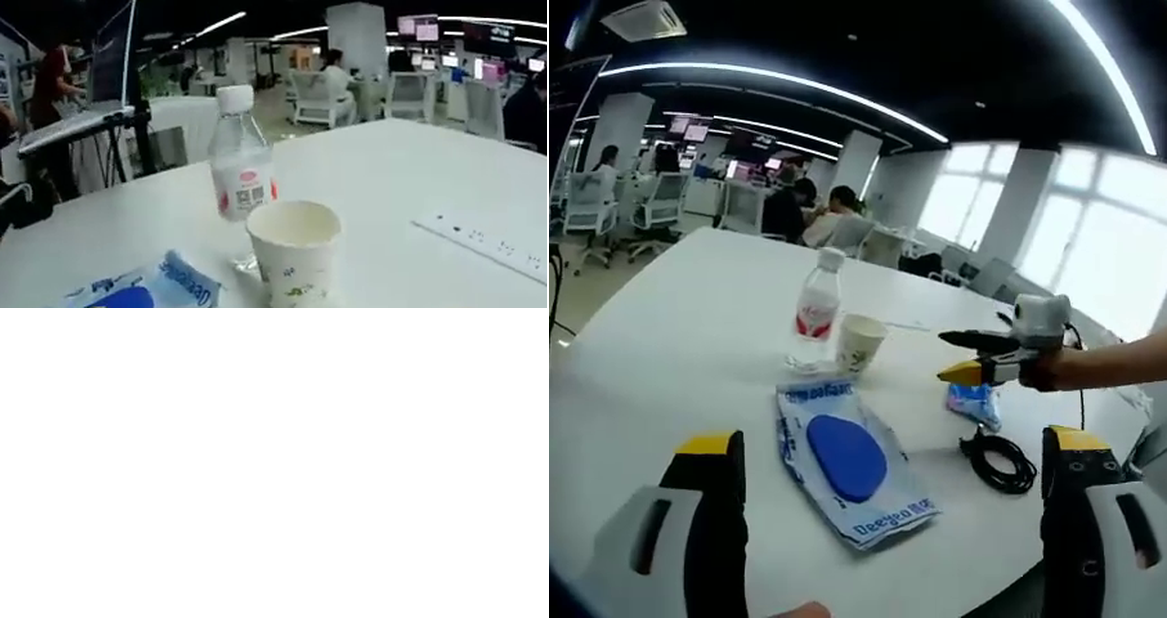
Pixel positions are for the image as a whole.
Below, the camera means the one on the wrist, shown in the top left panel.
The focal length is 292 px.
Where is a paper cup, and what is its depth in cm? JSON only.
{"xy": [294, 249], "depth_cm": 18.6}
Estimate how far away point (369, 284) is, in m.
0.26
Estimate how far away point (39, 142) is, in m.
0.41
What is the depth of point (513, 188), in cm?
39.9
